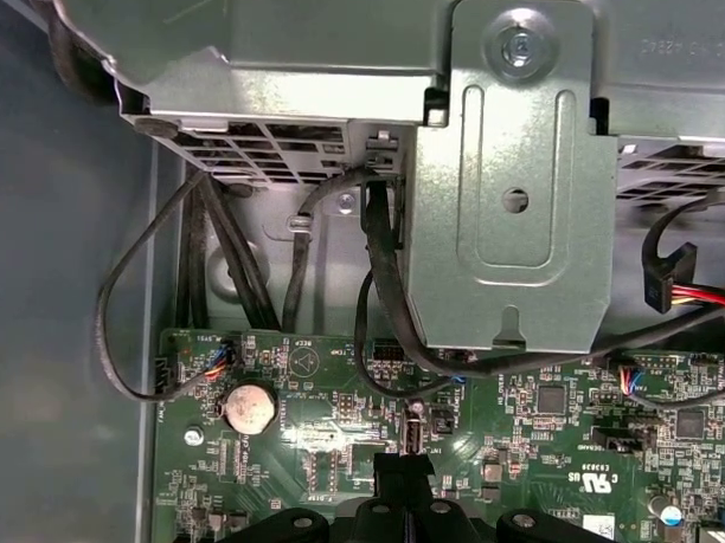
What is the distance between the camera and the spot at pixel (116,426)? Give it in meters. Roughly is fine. 0.17 meters
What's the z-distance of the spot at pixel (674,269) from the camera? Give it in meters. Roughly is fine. 0.15 meters
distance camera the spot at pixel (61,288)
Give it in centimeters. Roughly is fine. 14 centimeters
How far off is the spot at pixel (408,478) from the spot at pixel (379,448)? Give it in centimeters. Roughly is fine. 7 centimeters
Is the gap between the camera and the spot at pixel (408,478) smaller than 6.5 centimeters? no
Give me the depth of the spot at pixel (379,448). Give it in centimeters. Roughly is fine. 19 centimeters
